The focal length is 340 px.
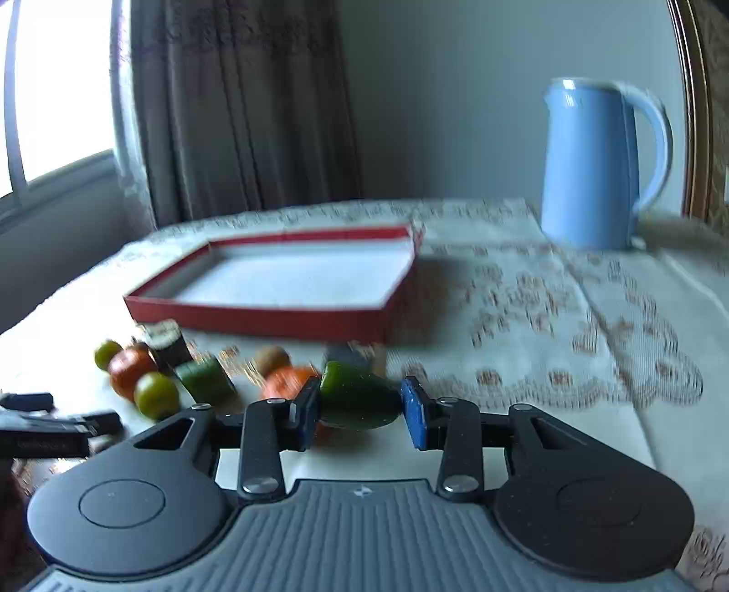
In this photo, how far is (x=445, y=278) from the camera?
1.146 feet

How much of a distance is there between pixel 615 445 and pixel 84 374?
0.453 m

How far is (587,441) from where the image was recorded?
0.064 m

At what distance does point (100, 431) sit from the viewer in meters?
0.176

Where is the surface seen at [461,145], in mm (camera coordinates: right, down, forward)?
(345, -542, 1051)

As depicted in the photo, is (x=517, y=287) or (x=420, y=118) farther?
(x=420, y=118)

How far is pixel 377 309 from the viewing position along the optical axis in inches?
9.57

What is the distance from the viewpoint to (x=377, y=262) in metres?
0.397

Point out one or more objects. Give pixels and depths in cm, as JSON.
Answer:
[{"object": "dark green fruit", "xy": [360, 401], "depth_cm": 11.7}, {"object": "red box", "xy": [255, 317], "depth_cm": 27.5}]

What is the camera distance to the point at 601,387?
7.29 inches

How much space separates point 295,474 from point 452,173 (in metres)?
1.162

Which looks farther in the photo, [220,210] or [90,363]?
[220,210]

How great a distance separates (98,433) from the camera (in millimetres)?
173

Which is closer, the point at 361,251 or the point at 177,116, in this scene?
the point at 361,251

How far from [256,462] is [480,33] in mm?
1239

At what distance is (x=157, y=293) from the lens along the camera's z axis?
15.24 inches

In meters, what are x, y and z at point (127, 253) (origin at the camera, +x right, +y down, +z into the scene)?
(-0.547, -0.115, 0.658)
